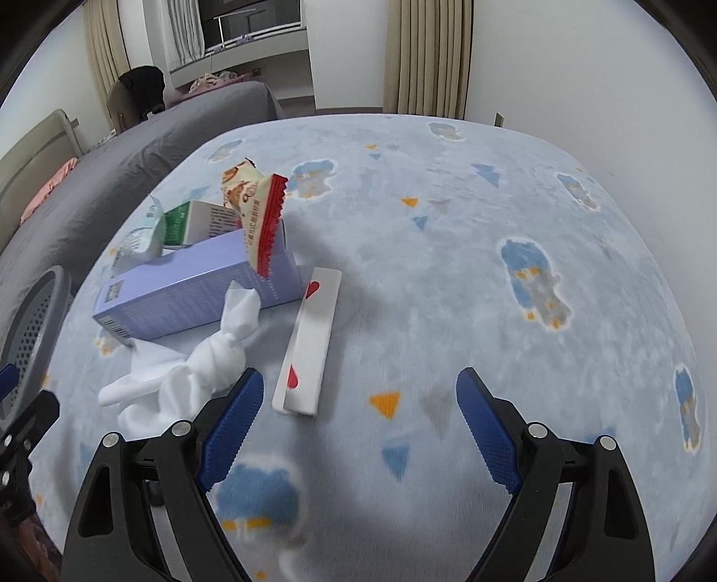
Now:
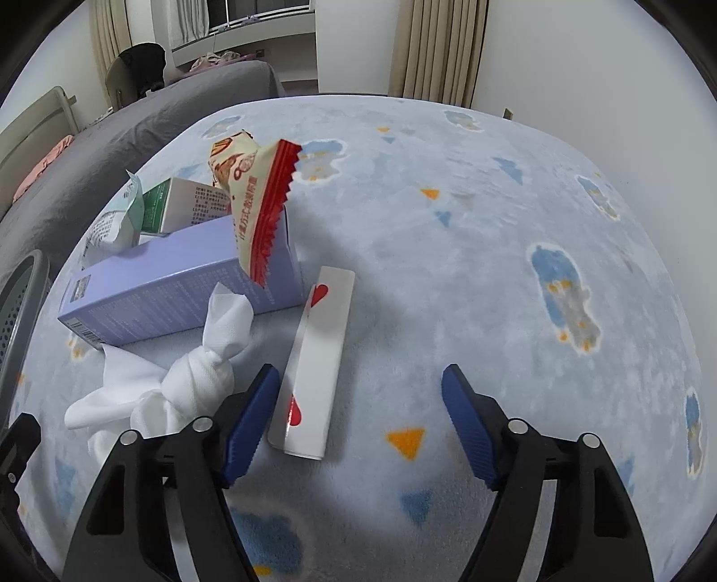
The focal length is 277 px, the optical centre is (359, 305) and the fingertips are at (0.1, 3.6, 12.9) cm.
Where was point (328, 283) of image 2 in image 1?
[319, 280]
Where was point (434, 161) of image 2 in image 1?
[416, 172]
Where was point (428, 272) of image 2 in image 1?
[404, 268]
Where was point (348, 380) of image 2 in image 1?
[337, 354]
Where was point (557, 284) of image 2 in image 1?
[525, 272]
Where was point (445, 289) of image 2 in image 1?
[419, 280]
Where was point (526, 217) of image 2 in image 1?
[499, 216]
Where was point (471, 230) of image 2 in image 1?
[444, 231]
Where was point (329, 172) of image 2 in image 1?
[322, 189]
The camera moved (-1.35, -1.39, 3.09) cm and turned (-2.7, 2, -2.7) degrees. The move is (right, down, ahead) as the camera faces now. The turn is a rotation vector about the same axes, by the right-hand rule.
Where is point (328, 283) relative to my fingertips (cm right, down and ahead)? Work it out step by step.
In image 1: (319, 280)
Lens distortion: small
Without the rotation = (319, 280) rotated by (2.7, -2, 2.7) degrees = (310, 264)
Parallax in y = 264 - 283 = -19 px
Pixels from centre = 264 - 305 = -41 px
Depth = (focal length * move down - pixels from centre * move ahead) / parallax = (277 * (-1.39) - (-41) * 3.09) / (-19) = (-385.03 - (-126.69)) / (-19) = -258.34 / (-19) = 13.6 cm
Right of the camera = (x - centre x) * depth / focal length = (328 - 359) * 13.6 / 277 = -1.5 cm
Down from the camera = (y - centre y) * depth / focal length = (283 - 305) * 13.6 / 277 = -1.1 cm
From the fingertips = (right, down, depth) - fingertips = (-1.5, -1.1, 13.6) - (0.1, 3.6, 12.9) = (-1.6, -4.7, 0.7) cm
Between the fingers? no
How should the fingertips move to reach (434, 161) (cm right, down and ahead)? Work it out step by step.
In image 1: (416, 172)
Lens distortion: too large to triangulate
Depth ≈ 22.7 cm
Right of the camera ≈ 7.0 cm
Down from the camera ≈ -13.5 cm
From the fingertips = (right, down, depth) - fingertips = (7.0, -13.5, 22.7) - (0.1, 3.6, 12.9) = (6.9, -17.1, 9.8) cm
Between the fingers? no
